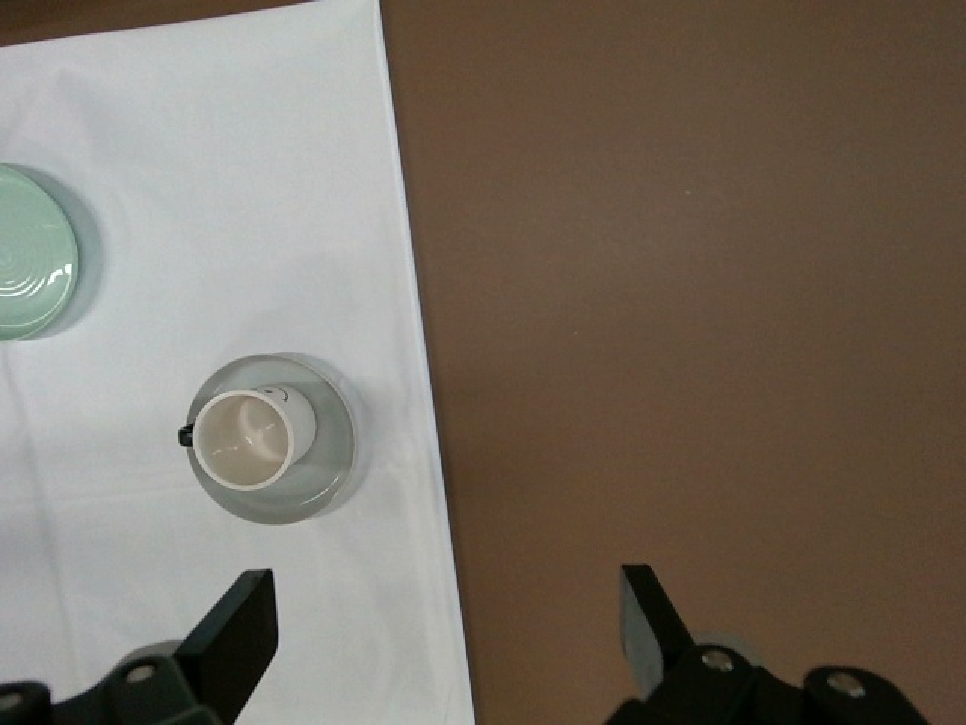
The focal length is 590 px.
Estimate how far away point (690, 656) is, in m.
0.107
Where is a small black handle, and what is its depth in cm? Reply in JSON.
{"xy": [186, 434], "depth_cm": 58.4}
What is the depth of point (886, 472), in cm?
59.6
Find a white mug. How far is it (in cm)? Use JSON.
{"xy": [249, 434], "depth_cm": 62.9}
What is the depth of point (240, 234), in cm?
60.7
